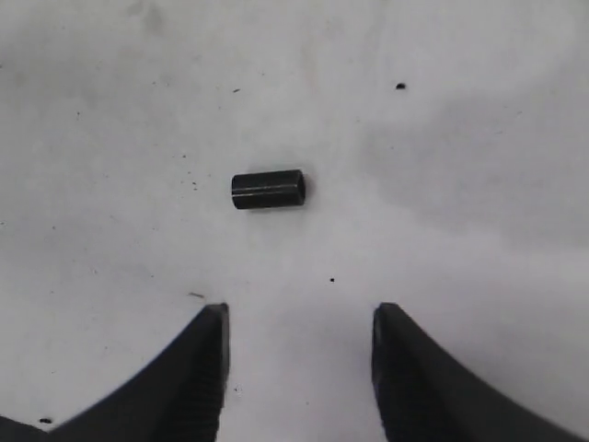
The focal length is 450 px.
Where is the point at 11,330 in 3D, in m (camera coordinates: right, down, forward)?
(-0.170, 0.076, 0.269)

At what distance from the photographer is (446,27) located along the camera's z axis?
0.218 meters

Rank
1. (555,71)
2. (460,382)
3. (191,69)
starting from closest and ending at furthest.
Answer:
(460,382), (555,71), (191,69)

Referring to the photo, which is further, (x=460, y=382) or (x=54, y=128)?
(x=54, y=128)

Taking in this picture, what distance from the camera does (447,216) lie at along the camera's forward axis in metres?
0.224

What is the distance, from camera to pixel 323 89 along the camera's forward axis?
0.752 feet

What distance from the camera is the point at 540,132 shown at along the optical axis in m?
0.214

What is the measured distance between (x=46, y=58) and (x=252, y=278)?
6.58 inches

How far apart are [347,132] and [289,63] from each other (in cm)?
4.6

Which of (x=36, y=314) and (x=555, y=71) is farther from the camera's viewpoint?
(x=36, y=314)

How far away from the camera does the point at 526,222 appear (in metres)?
0.218

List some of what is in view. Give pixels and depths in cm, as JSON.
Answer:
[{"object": "short black sleeve", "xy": [267, 191], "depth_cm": 22.4}]

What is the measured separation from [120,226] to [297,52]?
0.136m

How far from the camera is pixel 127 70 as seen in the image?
24.5 centimetres

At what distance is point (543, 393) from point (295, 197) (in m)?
0.155

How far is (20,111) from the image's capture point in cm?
25.7

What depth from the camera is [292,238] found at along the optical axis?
0.237 m

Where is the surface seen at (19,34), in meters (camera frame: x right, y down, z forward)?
(-0.155, -0.094, 0.254)
